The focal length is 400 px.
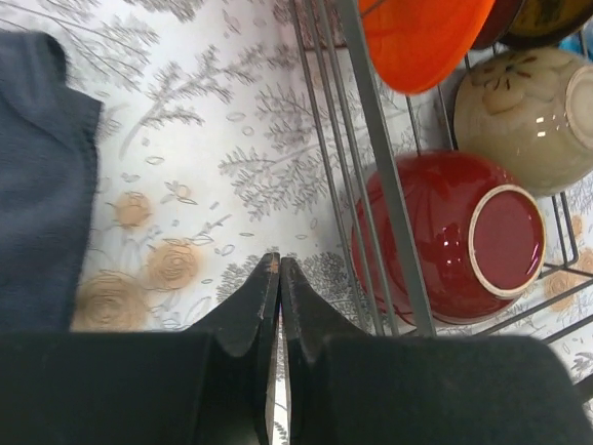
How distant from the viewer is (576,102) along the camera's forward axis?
24.6cm

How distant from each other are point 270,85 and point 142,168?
0.095 metres

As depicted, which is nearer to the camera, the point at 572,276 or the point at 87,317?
the point at 87,317

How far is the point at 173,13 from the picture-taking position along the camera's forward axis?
9.06 inches

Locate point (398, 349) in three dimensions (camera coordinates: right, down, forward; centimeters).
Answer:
(0.8, 1.0, 3.4)

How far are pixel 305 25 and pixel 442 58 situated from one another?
123 mm

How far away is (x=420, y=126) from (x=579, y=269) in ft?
0.704

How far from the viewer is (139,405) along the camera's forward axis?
0.030 metres

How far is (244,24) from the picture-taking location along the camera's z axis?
0.812 ft

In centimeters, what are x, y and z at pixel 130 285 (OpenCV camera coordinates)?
(-9.3, 3.5, 22.2)

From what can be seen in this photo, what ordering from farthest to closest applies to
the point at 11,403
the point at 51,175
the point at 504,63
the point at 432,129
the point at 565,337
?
the point at 565,337 → the point at 432,129 → the point at 504,63 → the point at 51,175 → the point at 11,403

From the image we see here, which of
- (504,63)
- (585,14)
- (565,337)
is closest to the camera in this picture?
(585,14)

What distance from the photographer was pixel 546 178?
0.254 m

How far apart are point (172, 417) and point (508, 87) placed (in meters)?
0.287

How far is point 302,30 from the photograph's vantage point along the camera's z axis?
0.862 feet

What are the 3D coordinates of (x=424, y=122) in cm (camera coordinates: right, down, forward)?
(9.5, -7.5, 30.2)

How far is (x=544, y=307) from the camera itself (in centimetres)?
34.6

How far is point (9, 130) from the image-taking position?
0.185 meters

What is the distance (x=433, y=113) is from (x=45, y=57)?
254mm

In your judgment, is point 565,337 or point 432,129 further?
point 565,337

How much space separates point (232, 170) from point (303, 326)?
17.5 centimetres

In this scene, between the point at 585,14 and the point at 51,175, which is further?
the point at 585,14

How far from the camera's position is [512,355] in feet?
0.110
